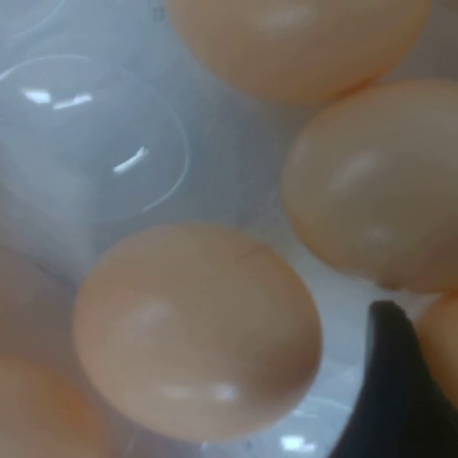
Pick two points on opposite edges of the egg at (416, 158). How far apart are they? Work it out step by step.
Real size: about 4.4 cm
Endpoints: (405, 82), (435, 291)
Size in pixels = sqrt((435 - 405)^2 + (291 - 82)^2) = 211 px
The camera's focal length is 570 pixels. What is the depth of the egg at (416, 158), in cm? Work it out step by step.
Depth = focal length * real size / size in pixels = 570 * 4.4 / 211 = 11.9 cm
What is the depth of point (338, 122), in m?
0.124
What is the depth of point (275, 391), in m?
0.118
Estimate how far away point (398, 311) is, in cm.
10.9
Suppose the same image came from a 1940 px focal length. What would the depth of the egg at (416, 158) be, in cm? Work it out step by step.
Depth = focal length * real size / size in pixels = 1940 * 4.4 / 211 = 40.5 cm
